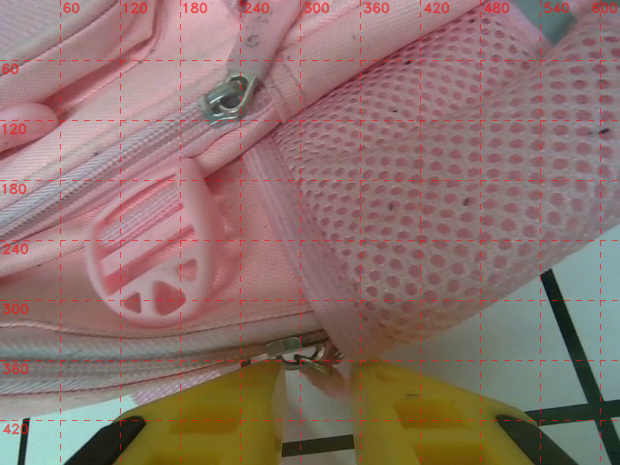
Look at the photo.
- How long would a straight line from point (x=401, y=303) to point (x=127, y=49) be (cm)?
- roughly 11.8 centimeters
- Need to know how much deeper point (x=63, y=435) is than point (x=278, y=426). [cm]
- roughly 6.3 centimeters
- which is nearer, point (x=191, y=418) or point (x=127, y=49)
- point (x=191, y=418)
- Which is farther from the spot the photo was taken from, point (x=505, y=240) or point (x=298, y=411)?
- point (x=298, y=411)
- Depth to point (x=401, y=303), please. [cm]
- roughly 9.1 centimeters
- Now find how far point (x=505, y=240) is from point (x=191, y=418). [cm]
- roughly 7.4 centimeters
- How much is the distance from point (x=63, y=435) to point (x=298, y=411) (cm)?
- roughly 9.5 centimeters
